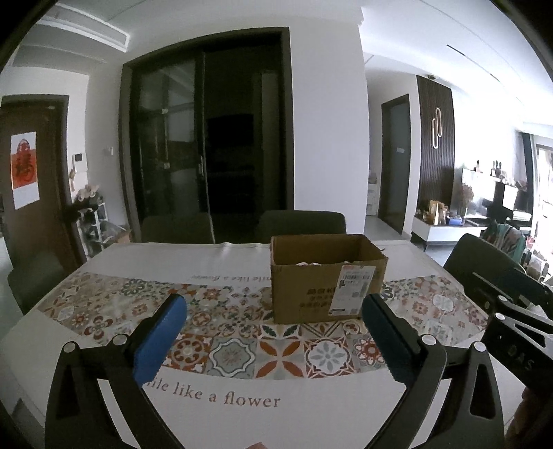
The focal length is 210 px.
Measured in 3D, the distance from the spot at (409, 144) to the spot at (151, 219) is 316.7 cm.
Measured in 3D, the distance from the spot at (147, 111) to the spot at (308, 57) is 145.6 cm.
Measured in 3D, the distance from the spot at (270, 288) to the spot at (200, 205) is 140.8 cm.
From where the picture was taken, the spot at (270, 288) is about 57.1 cm away.
The depth of the spot at (151, 219) is 88.2 cm.
